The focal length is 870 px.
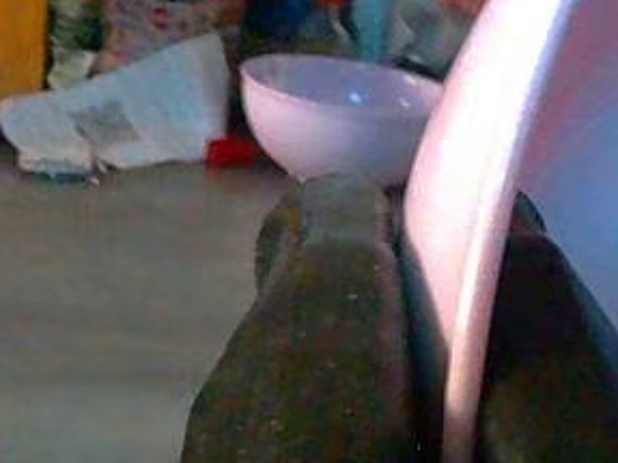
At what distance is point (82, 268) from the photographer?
1.314ft

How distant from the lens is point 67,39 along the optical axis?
560mm

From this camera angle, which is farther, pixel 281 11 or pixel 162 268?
pixel 281 11

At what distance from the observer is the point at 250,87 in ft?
1.71

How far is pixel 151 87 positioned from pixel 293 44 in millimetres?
114

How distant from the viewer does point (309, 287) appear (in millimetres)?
69

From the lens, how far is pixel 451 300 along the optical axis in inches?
2.65

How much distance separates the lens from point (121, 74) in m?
0.55

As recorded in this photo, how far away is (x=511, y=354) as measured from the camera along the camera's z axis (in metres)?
0.07

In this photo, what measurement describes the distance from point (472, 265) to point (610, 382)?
0.041 ft

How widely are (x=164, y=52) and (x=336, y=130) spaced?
0.14 metres

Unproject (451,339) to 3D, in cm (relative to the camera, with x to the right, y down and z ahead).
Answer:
(1.1, 0.8, 6.6)

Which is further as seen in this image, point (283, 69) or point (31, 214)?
point (283, 69)

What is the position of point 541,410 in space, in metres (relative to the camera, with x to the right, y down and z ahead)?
(0.016, 0.012, 0.063)

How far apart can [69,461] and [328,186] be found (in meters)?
0.21

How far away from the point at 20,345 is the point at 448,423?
294 millimetres

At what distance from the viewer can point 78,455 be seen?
28.0cm

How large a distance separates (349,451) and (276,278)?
0.062 feet

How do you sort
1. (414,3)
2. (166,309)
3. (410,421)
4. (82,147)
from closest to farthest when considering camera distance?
(410,421)
(166,309)
(82,147)
(414,3)

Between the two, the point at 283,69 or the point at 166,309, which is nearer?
the point at 166,309

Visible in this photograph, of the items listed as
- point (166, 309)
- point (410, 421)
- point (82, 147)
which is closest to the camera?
point (410, 421)

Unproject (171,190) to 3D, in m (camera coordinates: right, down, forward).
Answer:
(-0.079, -0.024, 0.501)

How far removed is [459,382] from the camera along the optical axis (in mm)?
65
